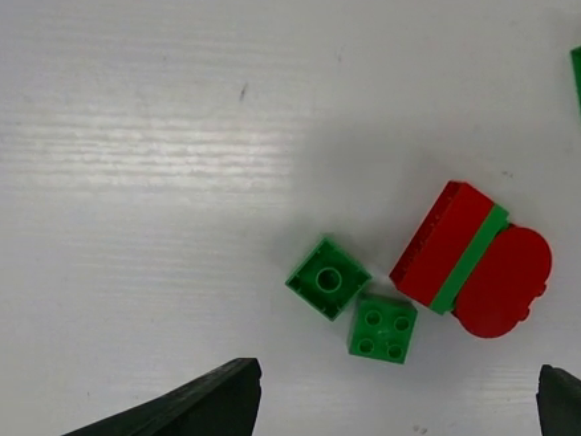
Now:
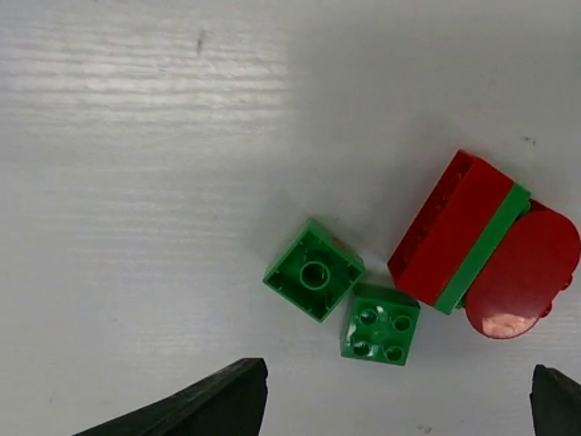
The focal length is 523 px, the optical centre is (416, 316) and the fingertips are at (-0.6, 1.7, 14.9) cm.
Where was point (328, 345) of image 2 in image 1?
[337, 345]
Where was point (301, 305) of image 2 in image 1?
[316, 305]
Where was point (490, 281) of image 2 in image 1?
[476, 287]
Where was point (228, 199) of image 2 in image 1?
[256, 218]
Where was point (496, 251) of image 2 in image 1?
[481, 260]
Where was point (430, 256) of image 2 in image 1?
[426, 263]
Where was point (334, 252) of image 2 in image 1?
[346, 259]
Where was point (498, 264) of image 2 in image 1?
[483, 272]
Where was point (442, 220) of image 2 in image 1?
[435, 234]
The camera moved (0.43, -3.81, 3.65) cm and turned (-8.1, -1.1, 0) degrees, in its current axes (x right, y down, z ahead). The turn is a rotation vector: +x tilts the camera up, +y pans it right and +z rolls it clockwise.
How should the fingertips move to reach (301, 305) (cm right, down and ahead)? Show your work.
Same point in image 1: (316, 305)
Lens distortion: small
Corrected for the turn = (316, 305) rotated by (8.1, 1.1, 0) degrees = (325, 230)
Shift in y = 230 - 305 = -75 px
Pixels from centre = 230 - 316 = -86 px
Depth = (focal length * move down - pixels from centre * move ahead) / shift = (523 * (-3.81) - (-86) * 3.65) / (-75) = (-1992.63 - (-313.9)) / (-75) = -1678.73 / (-75) = 22.4 cm
Right of the camera = (x - centre x) * depth / focal length = (301 - 416) * 22.4 / 523 = -4.9 cm
Down from the camera = (y - centre y) * depth / focal length = (305 - 316) * 22.4 / 523 = -0.5 cm
From the fingertips = (right, down, depth) - fingertips = (-4.9, -0.5, 22.4) - (-0.6, 1.7, 14.9) = (-4.3, -2.2, 7.5) cm
If I closed now, would that point be between the fingertips? no
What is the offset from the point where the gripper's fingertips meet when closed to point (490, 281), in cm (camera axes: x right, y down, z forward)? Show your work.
Same point in image 1: (476, 287)
Lens distortion: small
Corrected for the turn = (476, 287) rotated by (8.1, 1.1, 0) degrees = (487, 212)
Shift in y = 212 - 281 = -69 px
Pixels from centre = 212 - 316 = -104 px
Depth = (focal length * move down - pixels from centre * move ahead) / shift = (523 * (-3.81) - (-104) * 3.65) / (-69) = (-1992.63 - (-379.6)) / (-69) = -1613.03 / (-69) = 23.4 cm
Right of the camera = (x - centre x) * depth / focal length = (490 - 416) * 23.4 / 523 = 3.3 cm
Down from the camera = (y - centre y) * depth / focal length = (281 - 316) * 23.4 / 523 = -1.6 cm
From the fingertips = (right, down, depth) - fingertips = (3.3, -1.6, 23.4) - (-0.6, 1.7, 14.9) = (3.9, -3.3, 8.5) cm
If I closed now, would that point be between the fingertips? no
